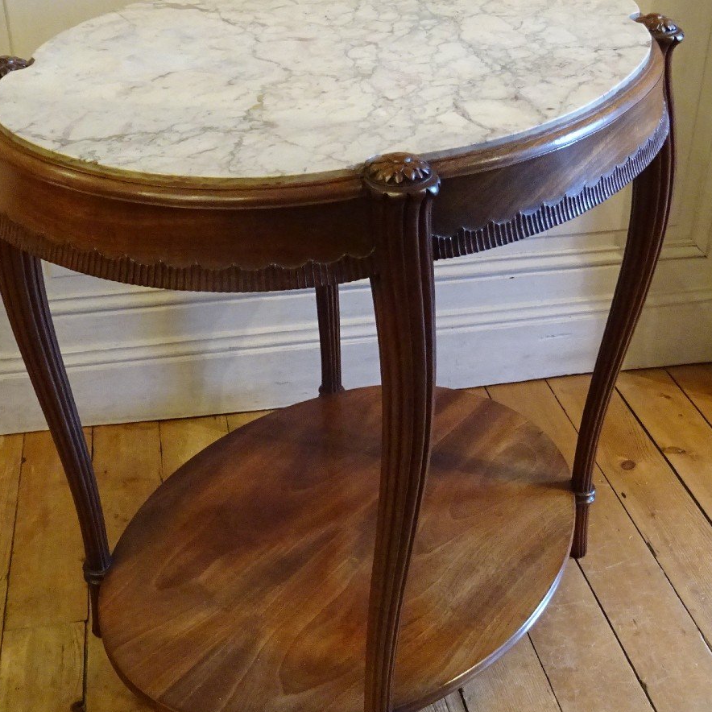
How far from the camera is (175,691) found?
1.12 metres

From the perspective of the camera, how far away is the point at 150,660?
1.15 m

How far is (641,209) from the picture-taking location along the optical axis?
115cm

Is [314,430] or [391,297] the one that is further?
[314,430]

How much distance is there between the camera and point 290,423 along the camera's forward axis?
5.00ft

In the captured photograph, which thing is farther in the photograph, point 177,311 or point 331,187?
point 177,311

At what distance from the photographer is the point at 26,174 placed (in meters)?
0.81

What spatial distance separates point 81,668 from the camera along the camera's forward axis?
1.30m

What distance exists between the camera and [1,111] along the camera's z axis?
881mm

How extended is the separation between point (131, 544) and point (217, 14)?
2.31ft

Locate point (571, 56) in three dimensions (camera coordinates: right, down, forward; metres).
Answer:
(0.22, -0.30, 0.95)

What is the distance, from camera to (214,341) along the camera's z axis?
1.70m

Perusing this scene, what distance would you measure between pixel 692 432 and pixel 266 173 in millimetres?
1219

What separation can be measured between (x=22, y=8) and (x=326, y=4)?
526 millimetres

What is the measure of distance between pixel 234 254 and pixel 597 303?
1.17 m

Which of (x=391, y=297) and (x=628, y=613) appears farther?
(x=628, y=613)

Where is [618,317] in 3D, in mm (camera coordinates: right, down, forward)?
(341, -50, 1221)

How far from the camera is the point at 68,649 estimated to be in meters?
1.33

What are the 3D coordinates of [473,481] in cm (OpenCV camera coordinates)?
(17, 19, 139)

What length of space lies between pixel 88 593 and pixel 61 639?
0.29ft

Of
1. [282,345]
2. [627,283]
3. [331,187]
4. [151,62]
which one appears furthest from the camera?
[282,345]

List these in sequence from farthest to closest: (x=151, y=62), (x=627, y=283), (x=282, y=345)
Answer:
(x=282, y=345) → (x=627, y=283) → (x=151, y=62)

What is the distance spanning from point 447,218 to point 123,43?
1.52 feet
